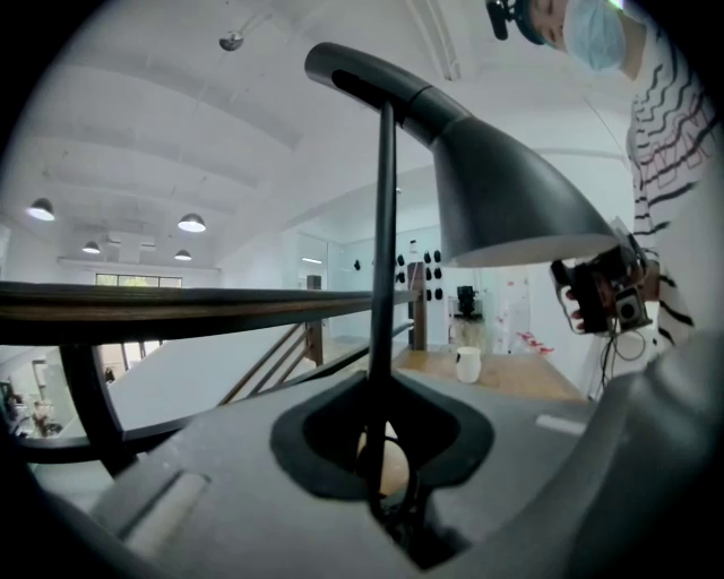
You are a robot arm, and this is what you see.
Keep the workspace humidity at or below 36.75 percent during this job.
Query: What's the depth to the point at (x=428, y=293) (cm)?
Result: 363
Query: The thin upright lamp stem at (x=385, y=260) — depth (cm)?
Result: 10
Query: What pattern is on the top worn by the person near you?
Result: The top has dark wavy stripes on white.
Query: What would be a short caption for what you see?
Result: Dark desk lamp in a bright white room
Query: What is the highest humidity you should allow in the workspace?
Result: The humidity should be no higher than 36.75 percent.
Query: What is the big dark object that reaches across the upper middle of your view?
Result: It is a desk lamp with a dark, cone-shaped shade.
